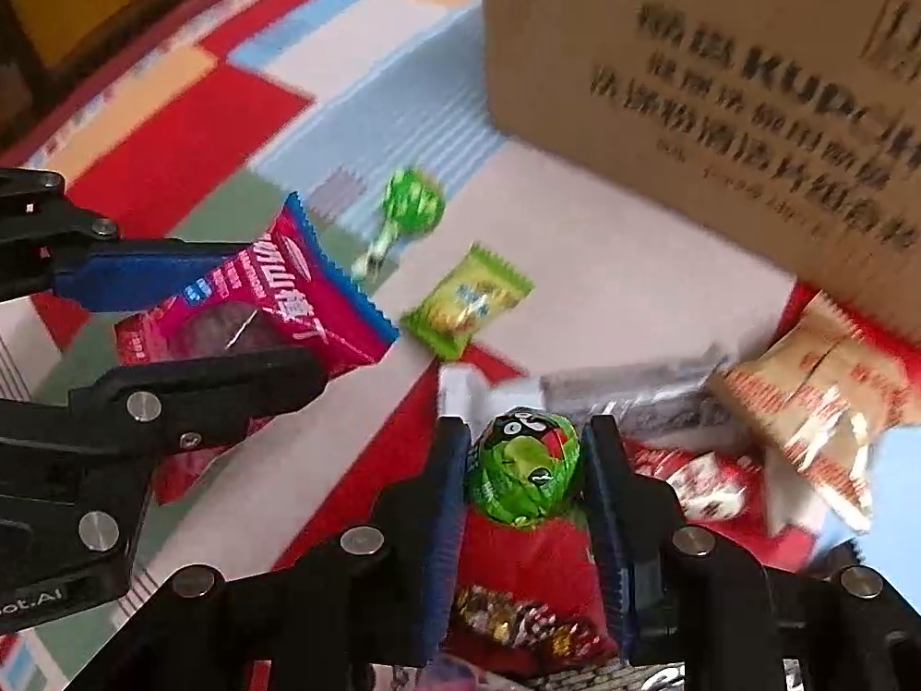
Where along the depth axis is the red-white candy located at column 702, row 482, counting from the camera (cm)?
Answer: About 15.8 centimetres
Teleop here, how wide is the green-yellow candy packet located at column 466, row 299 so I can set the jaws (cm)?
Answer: About 2.2 centimetres
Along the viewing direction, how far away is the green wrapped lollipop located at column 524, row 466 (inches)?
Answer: About 4.1 inches
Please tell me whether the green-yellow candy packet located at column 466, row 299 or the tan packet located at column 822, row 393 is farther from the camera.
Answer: The green-yellow candy packet
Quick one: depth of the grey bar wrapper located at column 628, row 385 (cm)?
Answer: About 17.9 centimetres
